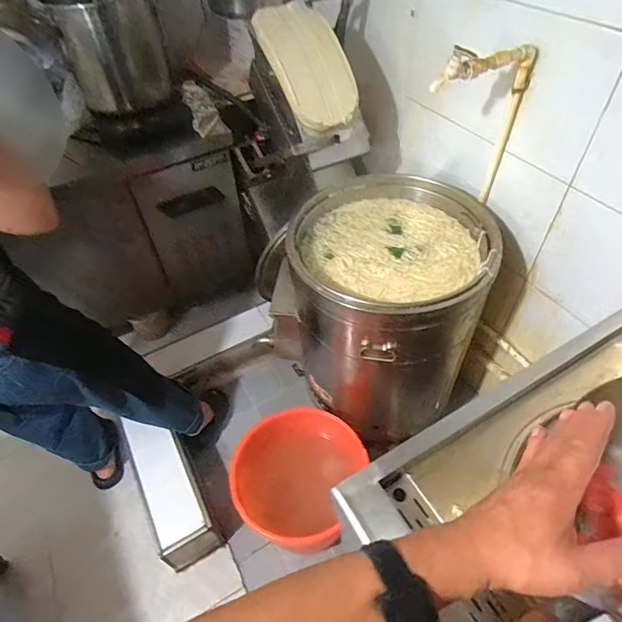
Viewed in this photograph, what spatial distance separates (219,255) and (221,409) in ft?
2.00

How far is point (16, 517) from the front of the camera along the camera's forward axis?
1.55 meters

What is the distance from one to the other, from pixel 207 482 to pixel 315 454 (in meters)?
0.44

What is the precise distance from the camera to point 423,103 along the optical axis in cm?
123.1

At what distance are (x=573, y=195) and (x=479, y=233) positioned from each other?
0.725 ft

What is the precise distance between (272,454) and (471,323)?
637mm

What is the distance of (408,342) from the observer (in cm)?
105.1

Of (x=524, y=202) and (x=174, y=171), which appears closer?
(x=524, y=202)

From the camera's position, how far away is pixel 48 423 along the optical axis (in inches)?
44.72

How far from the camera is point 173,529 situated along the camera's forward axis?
1.34 m

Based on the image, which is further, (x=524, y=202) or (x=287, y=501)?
(x=287, y=501)

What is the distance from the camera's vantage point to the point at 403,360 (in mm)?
1074

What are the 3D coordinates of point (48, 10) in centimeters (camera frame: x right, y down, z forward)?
(-70.7, -81.2, 116.6)

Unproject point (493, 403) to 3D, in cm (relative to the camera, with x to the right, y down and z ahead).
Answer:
(31.6, 16.0, 74.6)

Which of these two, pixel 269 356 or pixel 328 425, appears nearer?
pixel 328 425

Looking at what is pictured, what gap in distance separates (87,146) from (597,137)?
1.46 meters

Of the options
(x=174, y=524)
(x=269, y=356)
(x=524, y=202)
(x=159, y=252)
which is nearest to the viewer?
(x=524, y=202)

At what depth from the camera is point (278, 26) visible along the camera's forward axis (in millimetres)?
1078

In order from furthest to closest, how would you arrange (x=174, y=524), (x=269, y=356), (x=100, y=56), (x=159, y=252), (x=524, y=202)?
(x=269, y=356) > (x=159, y=252) > (x=174, y=524) > (x=100, y=56) > (x=524, y=202)

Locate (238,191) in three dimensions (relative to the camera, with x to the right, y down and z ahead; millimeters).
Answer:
(-255, -417, 1513)

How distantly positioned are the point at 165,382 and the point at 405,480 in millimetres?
941

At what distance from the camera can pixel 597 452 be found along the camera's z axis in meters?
0.34

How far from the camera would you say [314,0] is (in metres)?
1.14
